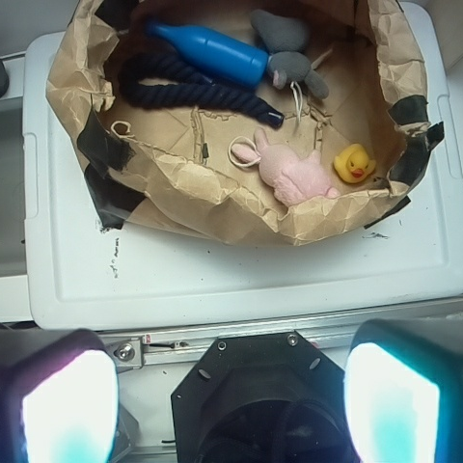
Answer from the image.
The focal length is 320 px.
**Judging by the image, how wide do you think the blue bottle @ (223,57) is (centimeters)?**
From the image, the width of the blue bottle @ (223,57) is estimated at 3.3 cm.

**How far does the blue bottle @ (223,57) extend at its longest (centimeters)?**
In the real world, the longest dimension of the blue bottle @ (223,57) is about 11.4 cm.

